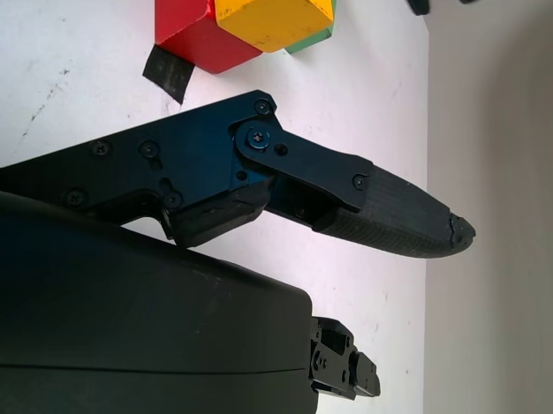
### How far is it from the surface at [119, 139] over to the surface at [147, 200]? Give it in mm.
15 millimetres

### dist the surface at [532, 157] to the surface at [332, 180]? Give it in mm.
Looks like 940 millimetres.

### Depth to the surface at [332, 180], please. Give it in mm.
The depth is 89 millimetres.

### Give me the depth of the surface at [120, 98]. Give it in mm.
Close to 188 millimetres.

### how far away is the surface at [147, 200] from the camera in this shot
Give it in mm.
Approximately 79 millimetres.

